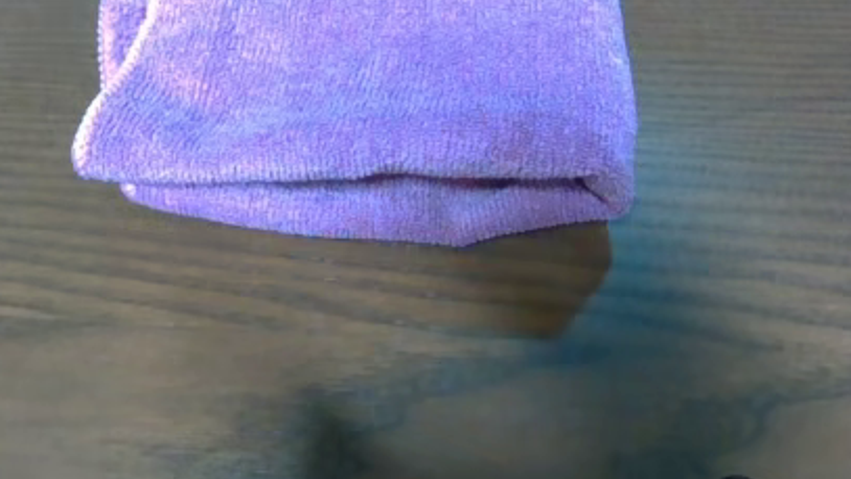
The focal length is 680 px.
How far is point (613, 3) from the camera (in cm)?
18.8
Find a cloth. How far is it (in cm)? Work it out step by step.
Position in the image: (366, 82)
Endpoints: (101, 70), (630, 70)
Size in the image = 630 - 101 = 529 px
Actual size: about 15.2 cm
Distance from the camera = focal length * actual size / size in the image = 680 * 15.2 / 529 = 19.5 cm
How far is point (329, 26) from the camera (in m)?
0.194
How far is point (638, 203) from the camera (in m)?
0.197
